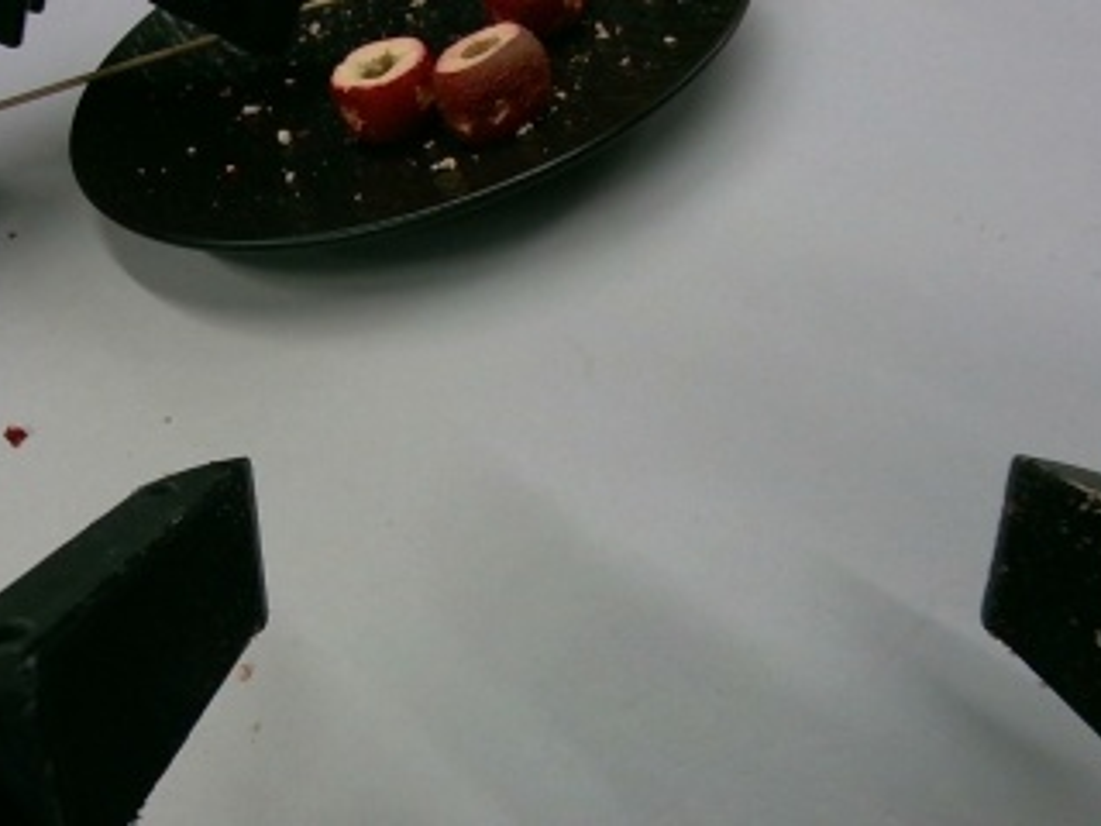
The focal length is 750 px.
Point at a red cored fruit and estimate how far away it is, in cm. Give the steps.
Pixel: (490, 77)
Edges: (442, 108), (544, 58)
Span in pixels = √((544 − 442)² + (108 − 58)²) = 114 px
Physical span ≈ 2.8 cm
Distance from the camera = focal length × physical span / span in pixels = 750 × 2.8 / 114 = 18.4 cm
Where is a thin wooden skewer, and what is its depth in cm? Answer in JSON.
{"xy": [201, 43], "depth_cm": 25.7}
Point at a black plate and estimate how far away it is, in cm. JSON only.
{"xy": [218, 160], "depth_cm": 21.3}
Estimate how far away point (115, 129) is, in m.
0.225
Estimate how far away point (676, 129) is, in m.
0.203
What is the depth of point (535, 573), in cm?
13.3
